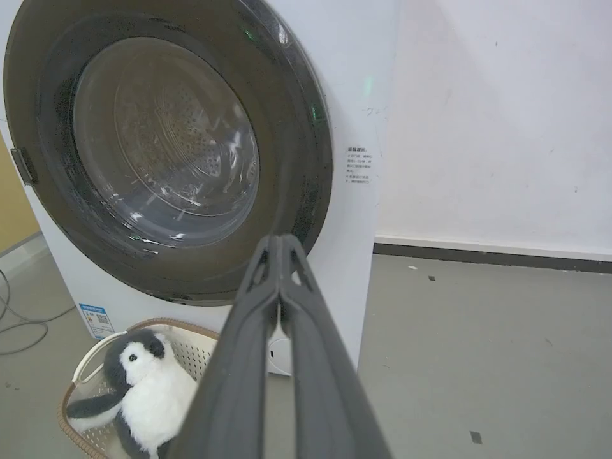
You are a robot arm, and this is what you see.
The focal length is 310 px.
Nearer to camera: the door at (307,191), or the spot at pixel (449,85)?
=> The door at (307,191).
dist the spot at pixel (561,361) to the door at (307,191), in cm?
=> 72.3 cm.
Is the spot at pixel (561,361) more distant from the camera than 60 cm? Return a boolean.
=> True
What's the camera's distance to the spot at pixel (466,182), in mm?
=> 894 mm.
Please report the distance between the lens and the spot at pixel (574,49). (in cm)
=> 71.5 cm.
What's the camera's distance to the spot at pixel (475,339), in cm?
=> 76.8 cm.
